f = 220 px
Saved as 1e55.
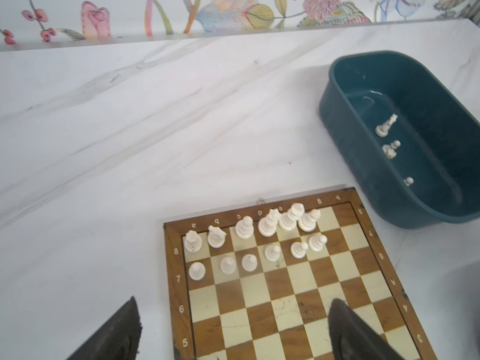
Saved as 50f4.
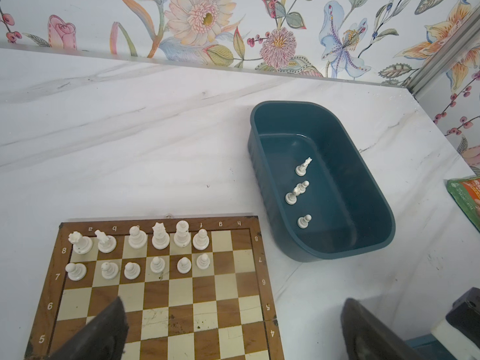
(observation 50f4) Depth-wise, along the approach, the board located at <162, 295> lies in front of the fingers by 10cm.
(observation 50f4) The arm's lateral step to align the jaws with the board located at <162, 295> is 8cm left.
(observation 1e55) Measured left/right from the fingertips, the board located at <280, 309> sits 5cm right.
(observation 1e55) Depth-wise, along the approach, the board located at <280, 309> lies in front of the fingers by 8cm.
